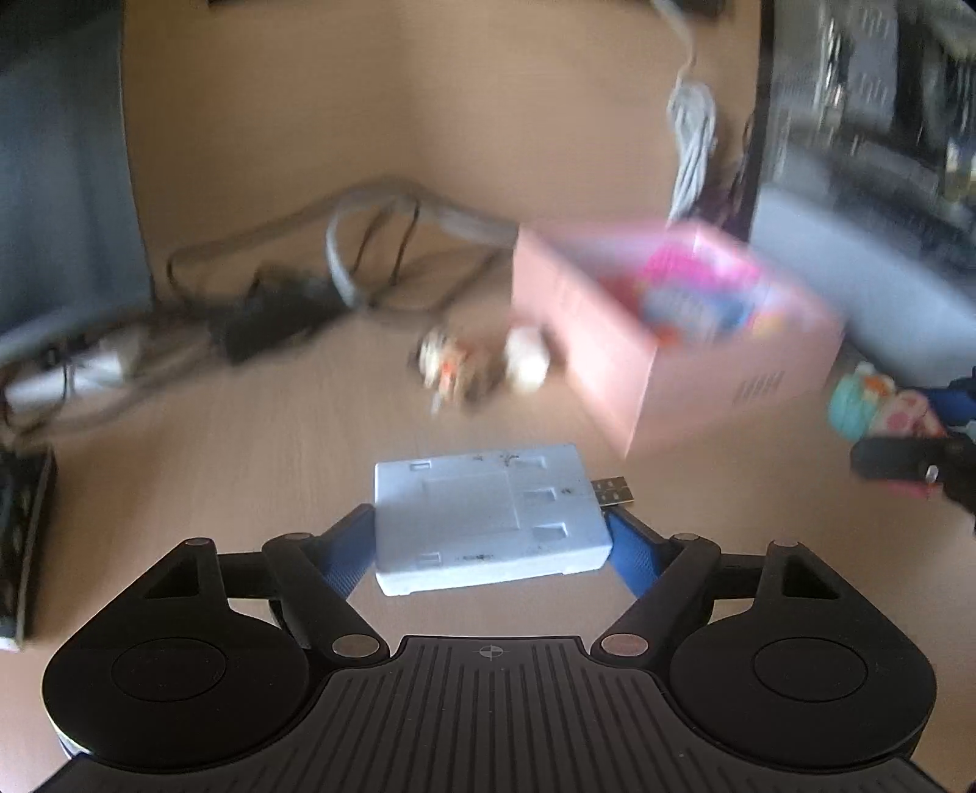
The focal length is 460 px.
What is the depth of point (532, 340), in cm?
31.0
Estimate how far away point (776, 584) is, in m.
0.07
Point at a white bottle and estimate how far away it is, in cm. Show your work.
Pixel: (527, 363)
Edge pixels: (504, 359), (549, 359)
Size in pixels = 549 - 504 = 45 px
Physical size: about 3.0 cm
Depth = focal length * physical size / size in pixels = 460 * 3.0 / 45 = 30.7 cm
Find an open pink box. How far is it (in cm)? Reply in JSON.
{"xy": [665, 347], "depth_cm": 21.7}
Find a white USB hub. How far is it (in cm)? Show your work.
Pixel: (488, 515)
Edge pixels: (375, 531), (599, 506)
Size in pixels = sqrt((599 - 375)^2 + (531 - 506)^2) = 225 px
Physical size: about 7.0 cm
Depth = focal length * physical size / size in pixels = 460 * 7.0 / 225 = 14.3 cm
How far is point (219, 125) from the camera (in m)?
0.28
